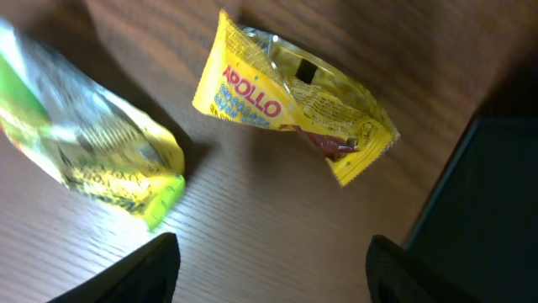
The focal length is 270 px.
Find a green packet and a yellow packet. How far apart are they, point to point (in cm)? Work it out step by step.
Green packet: at (97, 144), depth ≈ 13.7 cm
Yellow packet: at (271, 88), depth ≈ 12.6 cm
Difference across the image ≈ 9.2 cm
Depth difference = 13.7 - 12.6 = 1.1 cm
Total distance = sqrt(difference across the image^2 + depth difference^2) = sqrt(9.2^2 + 1.1^2) = 9.3 cm
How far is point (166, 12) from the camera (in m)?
0.15
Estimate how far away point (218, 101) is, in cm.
14.5
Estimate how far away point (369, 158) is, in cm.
14.5
